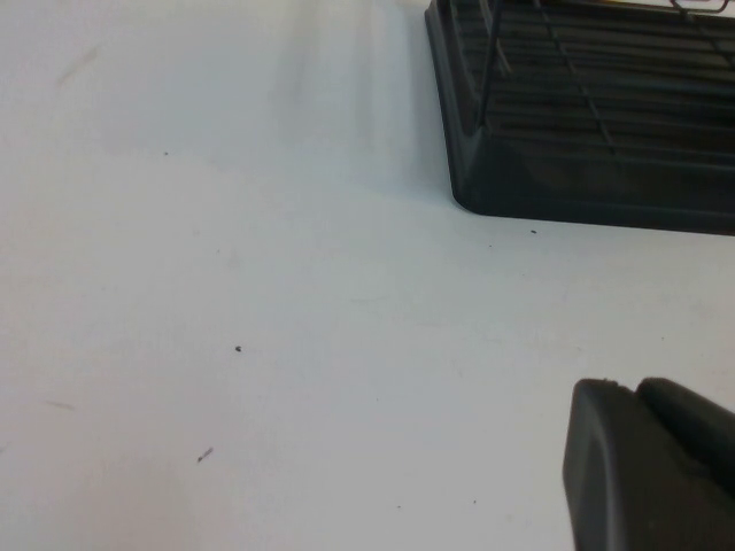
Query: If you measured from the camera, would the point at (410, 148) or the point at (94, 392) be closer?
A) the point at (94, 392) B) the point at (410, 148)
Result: A
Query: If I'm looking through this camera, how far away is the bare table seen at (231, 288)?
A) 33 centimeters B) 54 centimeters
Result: A
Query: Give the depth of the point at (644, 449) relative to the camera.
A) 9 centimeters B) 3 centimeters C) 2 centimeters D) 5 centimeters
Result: A
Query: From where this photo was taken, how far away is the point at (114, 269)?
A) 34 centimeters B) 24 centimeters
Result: A
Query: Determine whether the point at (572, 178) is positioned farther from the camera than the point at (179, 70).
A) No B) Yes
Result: A
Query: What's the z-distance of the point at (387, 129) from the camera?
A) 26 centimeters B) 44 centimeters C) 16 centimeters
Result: B
